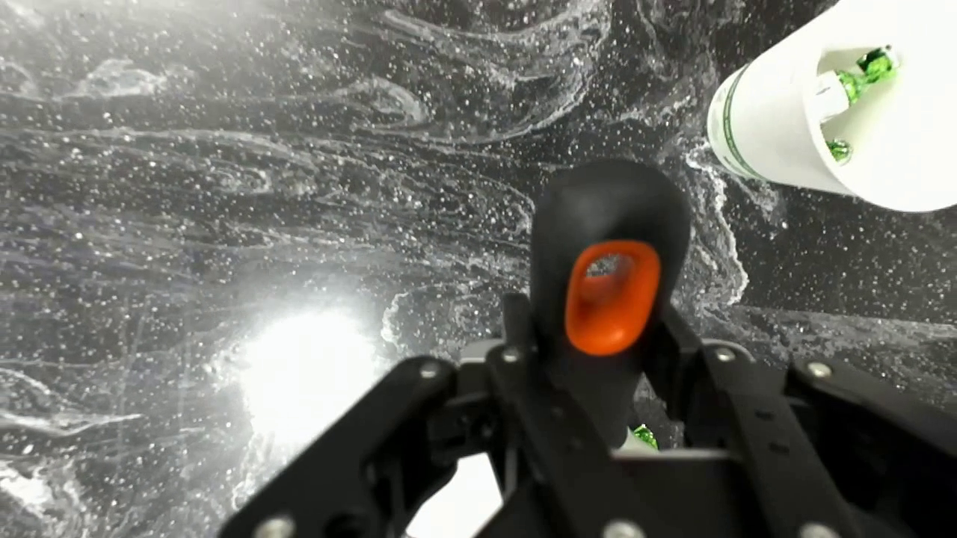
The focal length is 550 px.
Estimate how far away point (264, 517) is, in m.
0.081
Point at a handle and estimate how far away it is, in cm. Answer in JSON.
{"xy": [613, 208], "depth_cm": 12.4}
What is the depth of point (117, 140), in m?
0.288
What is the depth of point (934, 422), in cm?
10.2
